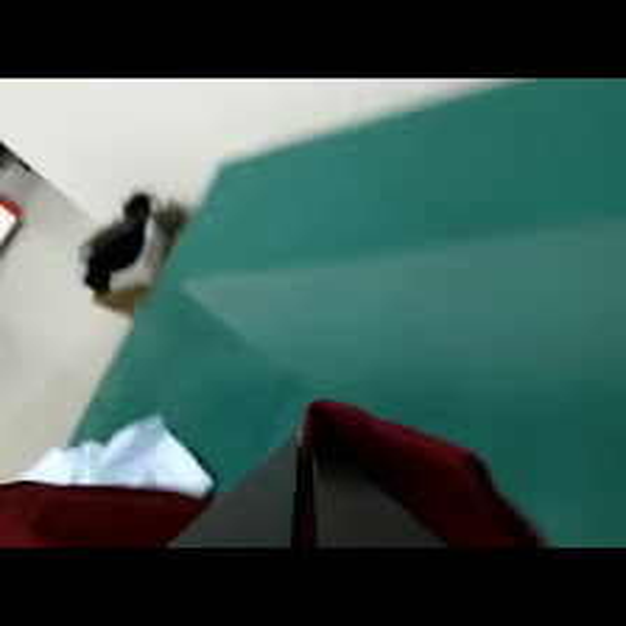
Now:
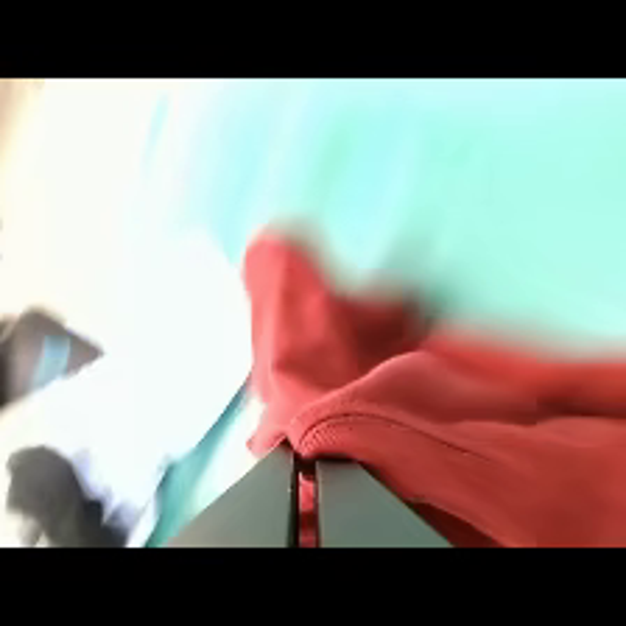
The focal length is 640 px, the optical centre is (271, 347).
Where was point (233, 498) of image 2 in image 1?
on the gripper
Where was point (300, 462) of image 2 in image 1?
on the gripper
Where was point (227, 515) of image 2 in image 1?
on the gripper
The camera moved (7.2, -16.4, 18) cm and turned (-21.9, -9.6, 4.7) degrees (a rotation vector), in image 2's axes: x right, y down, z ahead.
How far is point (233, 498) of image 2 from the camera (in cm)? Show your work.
Same point in image 1: it moves with the camera, so can't triangulate
Depth ~ 12.5 cm
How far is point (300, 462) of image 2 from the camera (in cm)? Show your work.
Same point in image 1: it moves with the camera, so can't triangulate
Depth ~ 14.7 cm
